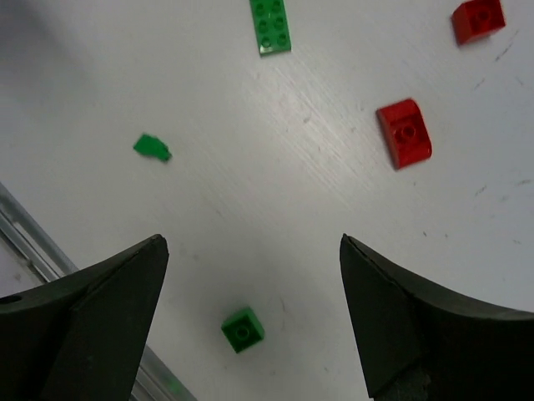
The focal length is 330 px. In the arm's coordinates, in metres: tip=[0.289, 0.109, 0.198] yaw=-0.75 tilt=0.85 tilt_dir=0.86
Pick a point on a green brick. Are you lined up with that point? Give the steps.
Green brick: at (269, 17)
Where the gripper would land, going straight down: (268, 215)
Offset right in the picture ≈ 0.000 m
Offset up in the picture ≈ 0.192 m
Picture right, in the arm's axes = (cos(yaw), sin(yaw)) = (cos(-0.75), sin(-0.75)) = (0.732, -0.682)
Picture up, in the arm's axes = (-sin(yaw), cos(yaw)) = (0.682, 0.732)
Move = offset right × picture right + offset up × picture up = 0.000 × (0.732, -0.682) + 0.192 × (0.682, 0.732) = (0.131, 0.141) m
Goal = tip + move = (0.289, 0.109) + (0.131, 0.141) = (0.420, 0.250) m
Length of the move = √(0.131² + 0.141²) = 0.192 m
Lined up (within 0.02 m)? 0.192 ≥ 0.02, so no
